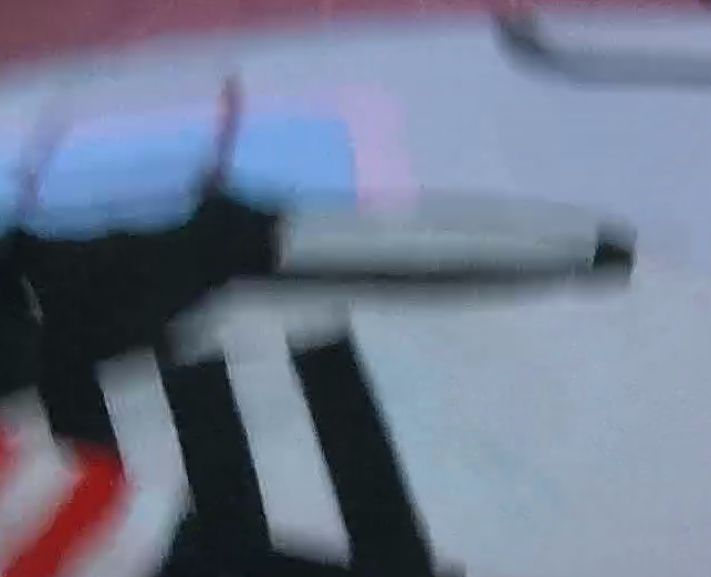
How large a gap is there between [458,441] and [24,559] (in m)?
0.123

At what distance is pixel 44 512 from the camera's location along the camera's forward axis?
21.4 centimetres

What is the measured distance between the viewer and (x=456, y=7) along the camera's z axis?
1175mm

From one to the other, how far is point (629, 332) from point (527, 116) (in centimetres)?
16.9

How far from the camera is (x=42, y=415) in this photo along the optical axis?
0.247 m

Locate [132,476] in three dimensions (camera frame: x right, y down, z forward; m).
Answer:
(-0.063, 0.052, 0.223)

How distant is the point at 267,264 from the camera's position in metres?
0.295

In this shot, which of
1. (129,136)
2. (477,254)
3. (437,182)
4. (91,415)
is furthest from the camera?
(129,136)

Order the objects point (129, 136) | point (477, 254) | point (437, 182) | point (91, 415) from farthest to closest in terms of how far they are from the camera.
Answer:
point (129, 136), point (437, 182), point (477, 254), point (91, 415)

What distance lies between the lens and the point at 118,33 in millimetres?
1290

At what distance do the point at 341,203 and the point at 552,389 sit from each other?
5.09 inches

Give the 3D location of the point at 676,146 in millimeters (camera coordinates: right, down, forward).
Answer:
(147, -68, 358)

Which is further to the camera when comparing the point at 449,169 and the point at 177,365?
the point at 449,169

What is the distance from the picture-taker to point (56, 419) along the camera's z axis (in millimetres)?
245

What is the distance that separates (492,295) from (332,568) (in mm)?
112

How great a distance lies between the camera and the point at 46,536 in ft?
0.682

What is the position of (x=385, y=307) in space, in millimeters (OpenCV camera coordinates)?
(10, 6, 269)

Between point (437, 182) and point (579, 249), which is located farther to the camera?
point (437, 182)

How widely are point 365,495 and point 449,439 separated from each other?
1.15 inches

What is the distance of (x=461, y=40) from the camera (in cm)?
47.1

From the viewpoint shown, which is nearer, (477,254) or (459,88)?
(477,254)

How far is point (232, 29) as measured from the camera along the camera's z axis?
119.4 cm

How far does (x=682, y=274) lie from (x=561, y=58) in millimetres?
212
